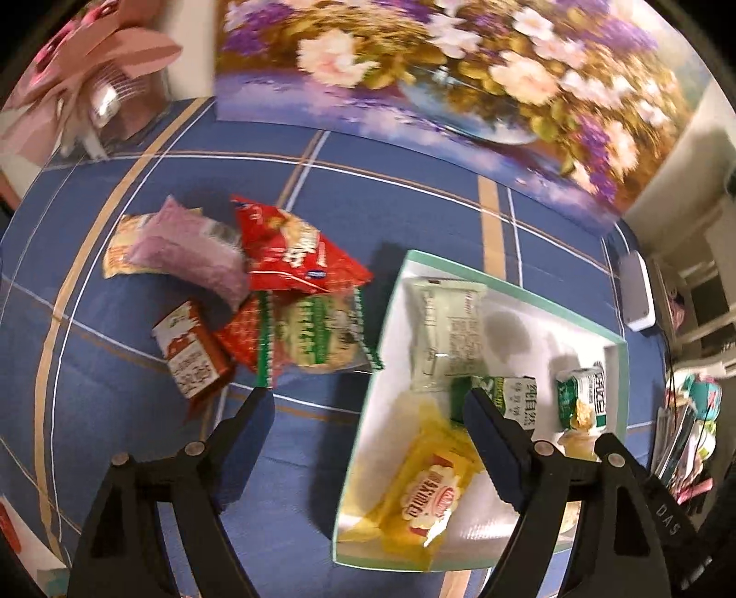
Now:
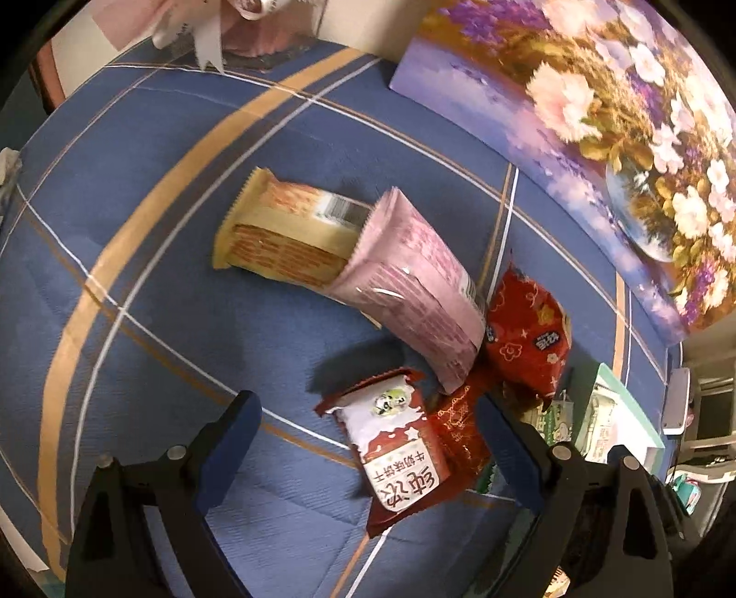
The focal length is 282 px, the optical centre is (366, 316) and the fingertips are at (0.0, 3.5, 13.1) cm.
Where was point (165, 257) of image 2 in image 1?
[88, 282]
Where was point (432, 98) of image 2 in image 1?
[246, 112]
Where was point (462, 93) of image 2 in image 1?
[262, 98]
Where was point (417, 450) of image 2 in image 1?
[197, 348]
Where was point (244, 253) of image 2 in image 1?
[115, 264]
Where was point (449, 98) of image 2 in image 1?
[256, 106]
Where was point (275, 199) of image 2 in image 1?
[121, 229]
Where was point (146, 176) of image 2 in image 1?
[76, 242]
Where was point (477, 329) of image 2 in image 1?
[225, 255]
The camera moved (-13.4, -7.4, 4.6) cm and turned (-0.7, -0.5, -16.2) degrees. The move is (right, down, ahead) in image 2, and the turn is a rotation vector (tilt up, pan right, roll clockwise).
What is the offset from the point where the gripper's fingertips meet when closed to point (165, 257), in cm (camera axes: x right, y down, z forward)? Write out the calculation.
Match in image 1: (88, 282)
Lens distortion: too large to triangulate
Depth: about 12.4 cm
Right of the camera: about -11.1 cm
Down from the camera: about -3.3 cm
Offset = (right, down, depth) - fingertips = (-11.1, -3.3, 12.4) - (0.0, 3.5, 13.1) = (-11.1, -6.8, -0.7) cm
Would closing now pinch that exact spot? no
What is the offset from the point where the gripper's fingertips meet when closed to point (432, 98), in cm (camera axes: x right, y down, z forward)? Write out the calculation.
Match in image 1: (246, 112)
Lens distortion: too large to triangulate
Depth: about 20.9 cm
Right of the camera: about 6.4 cm
Down from the camera: about -21.2 cm
Offset = (right, down, depth) - fingertips = (6.4, -21.2, 20.9) - (0.0, 3.5, 13.1) = (6.4, -24.7, 7.8) cm
Would closing now pinch that exact spot? no
